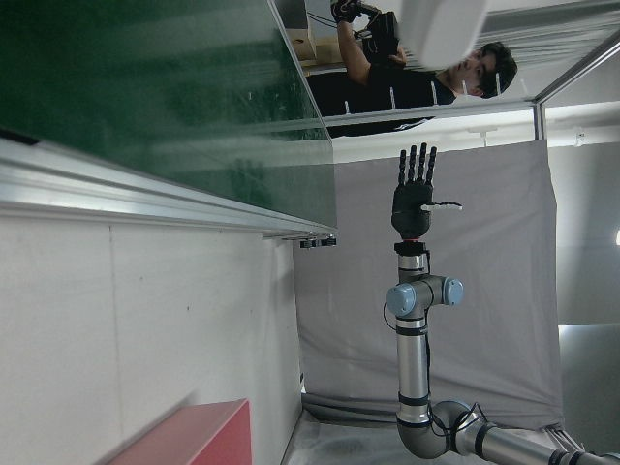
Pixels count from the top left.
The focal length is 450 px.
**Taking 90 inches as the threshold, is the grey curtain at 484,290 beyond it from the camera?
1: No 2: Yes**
1

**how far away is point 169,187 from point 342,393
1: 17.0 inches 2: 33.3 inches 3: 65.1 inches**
3

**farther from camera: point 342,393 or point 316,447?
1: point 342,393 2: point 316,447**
1

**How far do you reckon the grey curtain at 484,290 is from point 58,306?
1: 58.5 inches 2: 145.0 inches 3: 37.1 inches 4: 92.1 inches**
1

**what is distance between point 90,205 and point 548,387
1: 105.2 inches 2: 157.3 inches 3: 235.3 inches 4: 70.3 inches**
4

